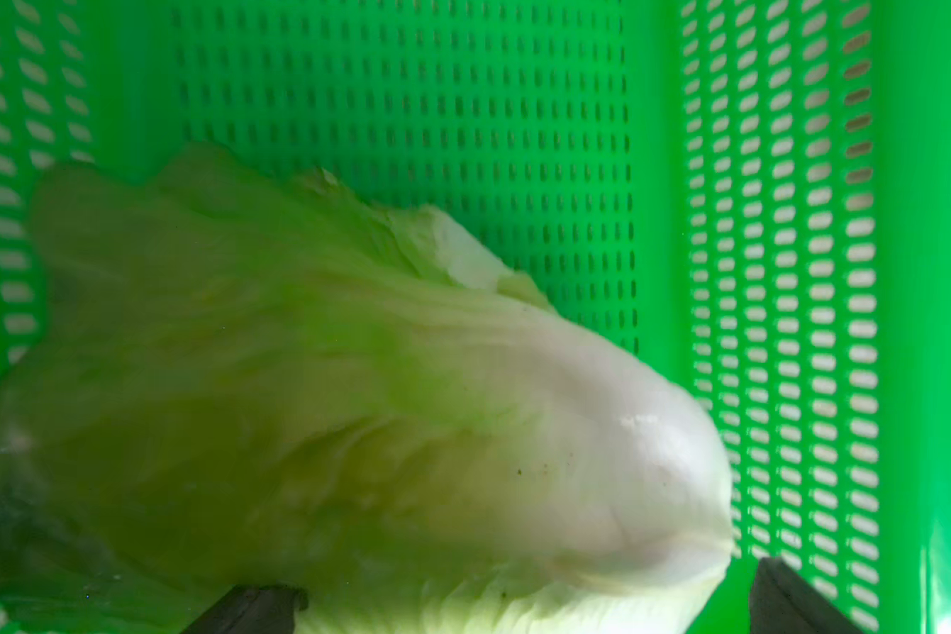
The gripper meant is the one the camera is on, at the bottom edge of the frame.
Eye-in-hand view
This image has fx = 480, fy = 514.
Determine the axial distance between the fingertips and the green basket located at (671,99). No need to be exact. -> About 6 in along the axis.
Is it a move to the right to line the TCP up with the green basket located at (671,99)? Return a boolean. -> True
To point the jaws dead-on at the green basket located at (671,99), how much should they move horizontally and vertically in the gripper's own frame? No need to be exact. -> It's 3 in right and 3 in up in the gripper's frame.
